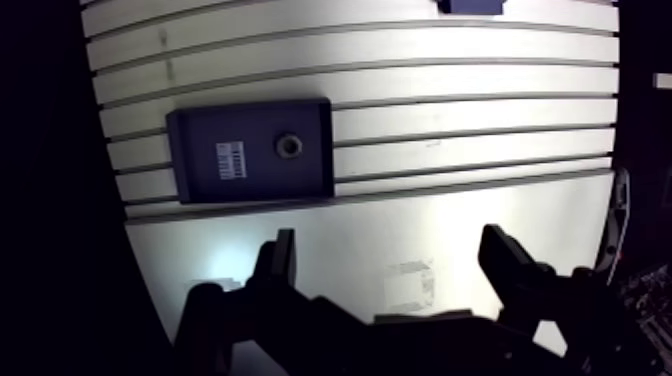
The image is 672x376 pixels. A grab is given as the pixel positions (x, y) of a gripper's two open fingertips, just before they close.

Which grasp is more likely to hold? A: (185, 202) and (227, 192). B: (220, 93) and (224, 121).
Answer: B

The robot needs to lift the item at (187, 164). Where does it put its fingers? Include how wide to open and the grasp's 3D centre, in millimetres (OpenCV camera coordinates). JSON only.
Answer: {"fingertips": [[247, 95], [249, 118]], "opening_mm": 30, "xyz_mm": [-93, -108, 473]}

